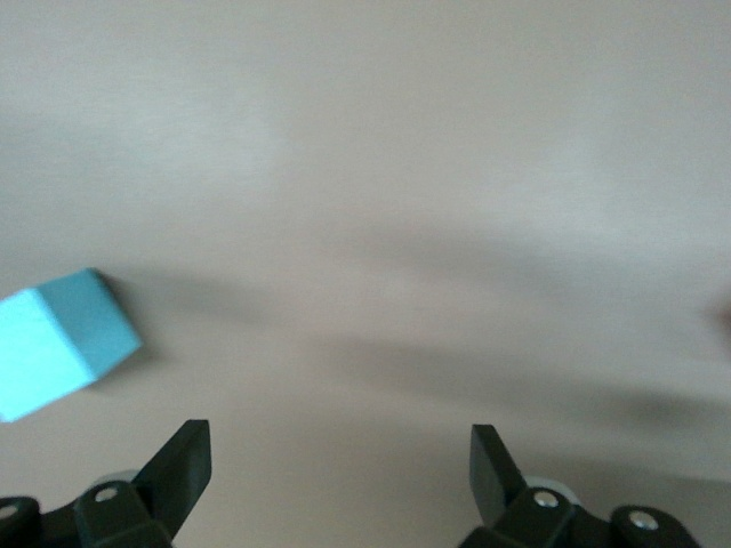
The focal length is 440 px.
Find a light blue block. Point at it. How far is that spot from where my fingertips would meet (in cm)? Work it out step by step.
Where the fingertips would meet: pixel (341, 446), depth ≈ 16.4 cm
Light blue block: pixel (56, 347), depth ≈ 24.4 cm
Ahead = object depth - fingertip depth = 24.4 - 16.4 = 8.0 cm
Right of the fingertips ≈ -16.4 cm
Down from the fingertips ≈ -2.4 cm
Distance = √(ahead² + right² + down²) = √(8.0² + (-16.4)² + (-2.4)²) = 18.4 cm
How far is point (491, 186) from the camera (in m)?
0.301
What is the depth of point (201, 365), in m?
0.312
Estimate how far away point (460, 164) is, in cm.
29.7
